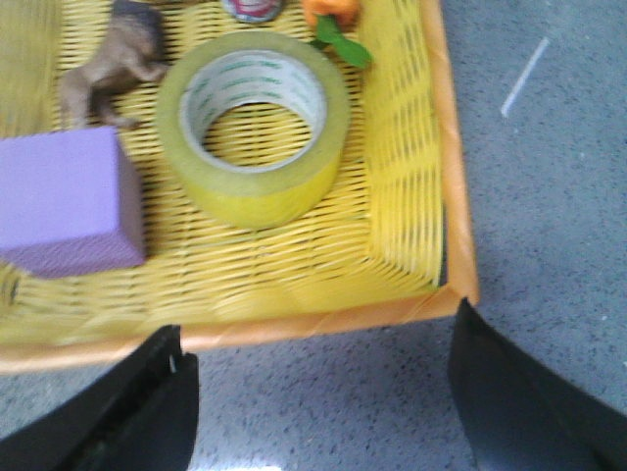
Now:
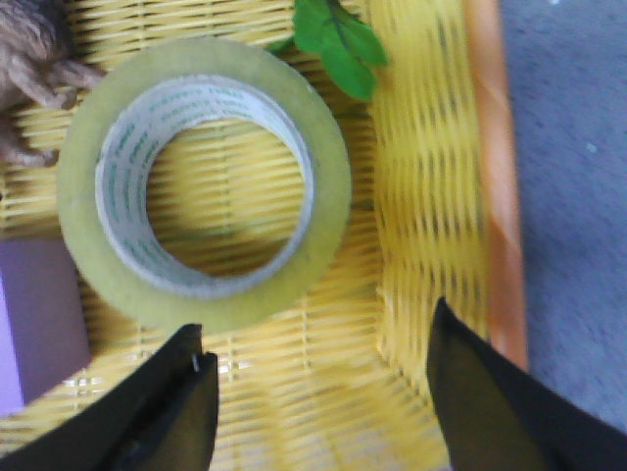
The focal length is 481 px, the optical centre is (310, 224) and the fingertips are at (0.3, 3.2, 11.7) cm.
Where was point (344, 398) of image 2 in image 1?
[340, 280]
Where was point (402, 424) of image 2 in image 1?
[388, 290]
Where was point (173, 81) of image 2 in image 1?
[238, 52]
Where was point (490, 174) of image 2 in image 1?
[439, 101]
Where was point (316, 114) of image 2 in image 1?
[328, 72]
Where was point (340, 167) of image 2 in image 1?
[342, 101]
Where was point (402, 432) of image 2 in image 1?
[388, 295]
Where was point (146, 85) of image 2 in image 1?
[220, 53]
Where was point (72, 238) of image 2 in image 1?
[161, 135]
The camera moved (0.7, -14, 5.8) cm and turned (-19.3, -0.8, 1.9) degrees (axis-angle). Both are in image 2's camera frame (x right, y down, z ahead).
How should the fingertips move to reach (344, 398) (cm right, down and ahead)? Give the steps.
In image 1: (340, 280)
Lens distortion: small
With the camera's turn undone = (340, 280) rotated by (19.3, 0.8, -1.9) degrees = (347, 115)
Shift in y = 115 - 398 = -283 px
Pixels from centre = 115 - 224 = -109 px
Depth = (focal length · move down - pixels from centre · move ahead) / shift = (481 · (-14) - (-109) · 5.8) / (-283) = (-6734 - (-632.2)) / (-283) = -6101.8 / (-283) = 21.6 cm
Right of the camera = (x - centre x) · depth / focal length = (344 - 310) · 21.6 / 481 = 1.5 cm
Down from the camera = (y - centre y) · depth / focal length = (398 - 224) · 21.6 / 481 = 7.8 cm
Offset = (right, down, depth) - fingertips = (1.5, 7.8, 21.6) - (0.3, 3.2, 11.7) = (1.2, 4.6, 9.9) cm
Between the fingers? no
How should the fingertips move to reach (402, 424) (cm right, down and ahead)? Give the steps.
In image 1: (388, 290)
Lens distortion: small
With the camera's turn undone = (388, 290) rotated by (19.3, 0.8, -1.9) degrees = (395, 123)
Shift in y = 123 - 424 = -301 px
Pixels from centre = 123 - 224 = -101 px
Depth = (focal length · move down - pixels from centre · move ahead) / shift = (481 · (-14) - (-101) · 5.8) / (-301) = (-6734 - (-585.8)) / (-301) = -6148.2 / (-301) = 20.4 cm
Right of the camera = (x - centre x) · depth / focal length = (402 - 310) · 20.4 / 481 = 3.9 cm
Down from the camera = (y - centre y) · depth / focal length = (424 - 224) · 20.4 / 481 = 8.5 cm
Offset = (right, down, depth) - fingertips = (3.9, 8.5, 20.4) - (0.3, 3.2, 11.7) = (3.6, 5.3, 8.7) cm
Between the fingers? no
